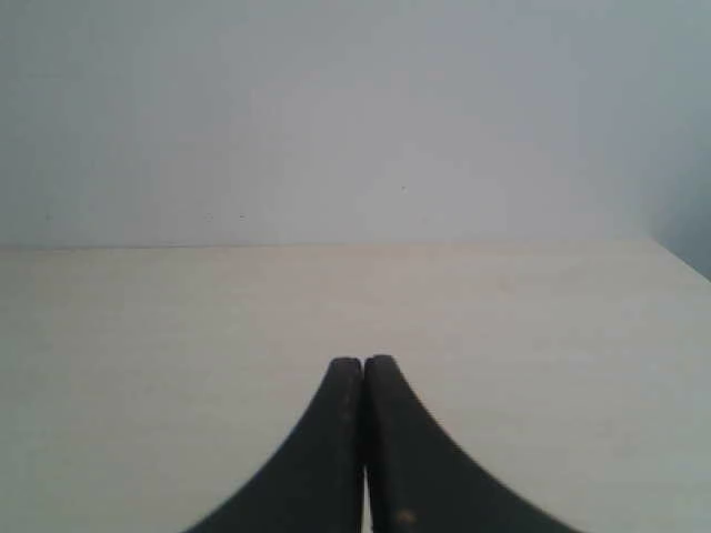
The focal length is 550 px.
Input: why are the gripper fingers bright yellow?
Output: they're not yellow, they're a dark, nearly black color.
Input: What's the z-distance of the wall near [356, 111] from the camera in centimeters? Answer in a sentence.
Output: From the viewpoint of this photo, the wall near [356, 111] is 64.4cm away.
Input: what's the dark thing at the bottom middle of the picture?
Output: the gripper's fingers
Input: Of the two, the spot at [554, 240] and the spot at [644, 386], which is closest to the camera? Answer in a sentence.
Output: Of the spot at [554, 240] and the spot at [644, 386], nearest the camera position is the spot at [644, 386].
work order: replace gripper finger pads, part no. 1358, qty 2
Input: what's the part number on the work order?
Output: part no. 1358
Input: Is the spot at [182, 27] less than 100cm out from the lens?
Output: Yes.
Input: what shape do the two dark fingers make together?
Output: together they make a triangle that narrows toward the top.
